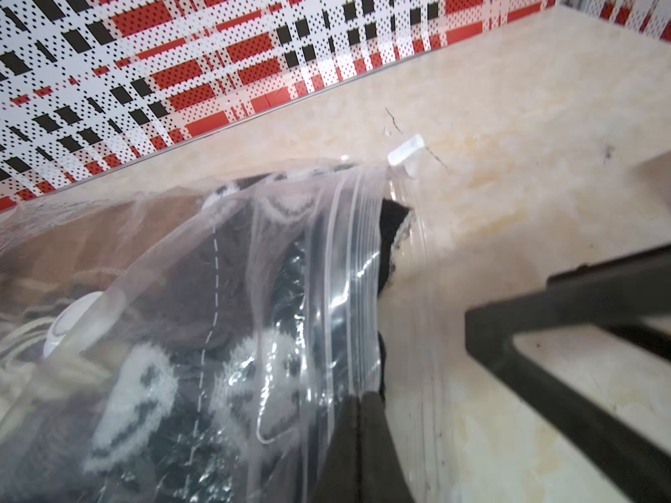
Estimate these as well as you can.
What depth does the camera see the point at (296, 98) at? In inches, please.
The camera is 19.9 in from the point at (296, 98).

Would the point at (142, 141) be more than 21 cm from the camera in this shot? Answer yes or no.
yes

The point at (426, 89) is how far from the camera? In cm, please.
Around 39.8 cm.

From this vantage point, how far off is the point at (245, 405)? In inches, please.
It's roughly 6.0 in from the lens.

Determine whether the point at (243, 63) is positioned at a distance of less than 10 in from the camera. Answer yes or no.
no

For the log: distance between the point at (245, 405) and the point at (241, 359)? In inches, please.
It's about 0.9 in.

